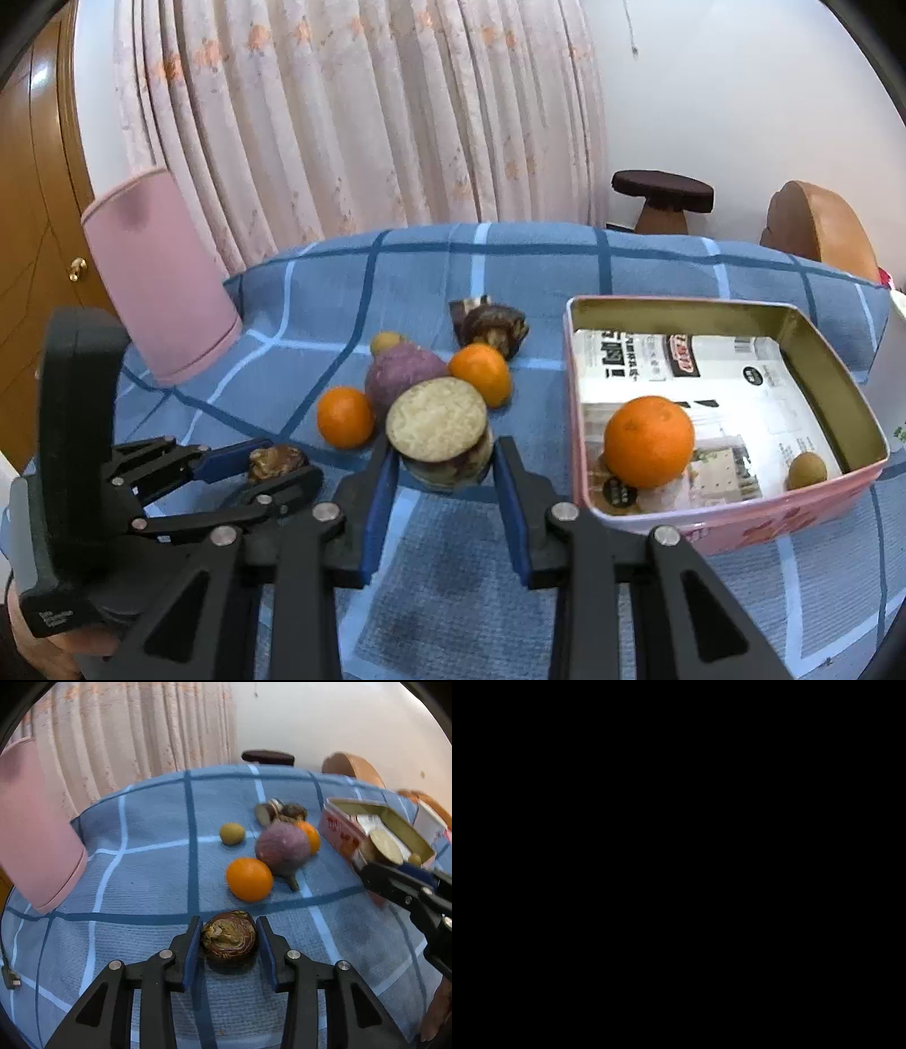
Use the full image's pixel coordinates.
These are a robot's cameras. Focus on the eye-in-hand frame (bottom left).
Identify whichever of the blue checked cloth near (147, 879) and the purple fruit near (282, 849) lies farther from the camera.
blue checked cloth
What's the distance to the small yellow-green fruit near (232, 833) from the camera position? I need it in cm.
19
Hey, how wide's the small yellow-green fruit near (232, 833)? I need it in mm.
30
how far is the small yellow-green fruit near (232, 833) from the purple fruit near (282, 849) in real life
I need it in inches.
3
